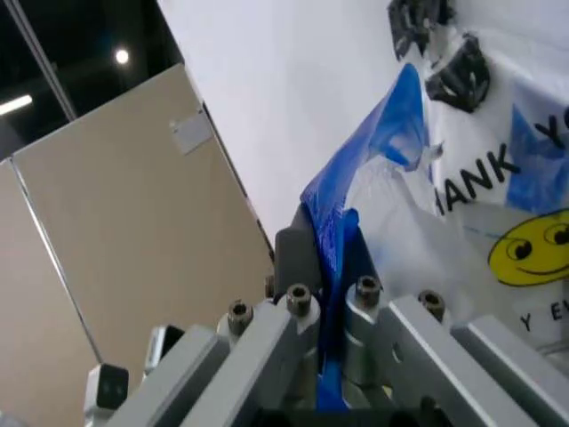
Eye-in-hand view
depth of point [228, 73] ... 0.84 m
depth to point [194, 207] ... 2.33 m
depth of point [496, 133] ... 0.32 m
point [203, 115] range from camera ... 2.43 m
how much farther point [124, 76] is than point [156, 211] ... 2.16 m
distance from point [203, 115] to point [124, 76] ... 2.80 m
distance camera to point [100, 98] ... 4.35 m
